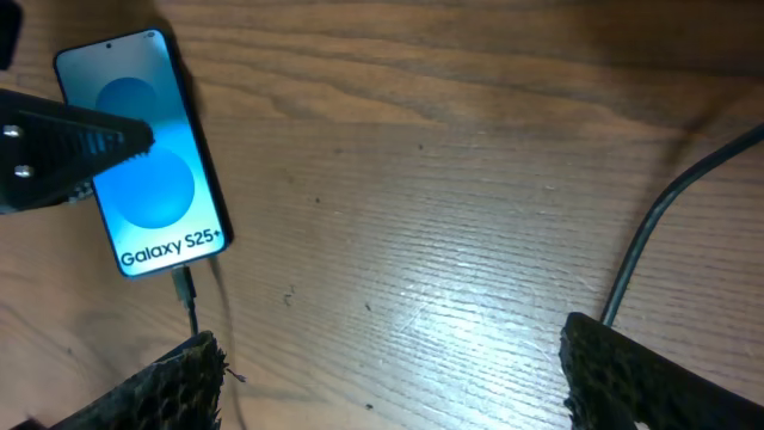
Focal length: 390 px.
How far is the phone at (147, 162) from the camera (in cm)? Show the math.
Real size ~ 15.5 cm
Edges: (110, 40), (178, 264)
Size in pixels = sqrt((178 - 110)**2 + (264 - 40)**2) = 234 px
Distance = focal length * real size / size in pixels = 390 * 15.5 / 234 = 25.8 cm
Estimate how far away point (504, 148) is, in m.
0.178
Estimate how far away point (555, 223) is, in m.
0.173
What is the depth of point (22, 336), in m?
0.448
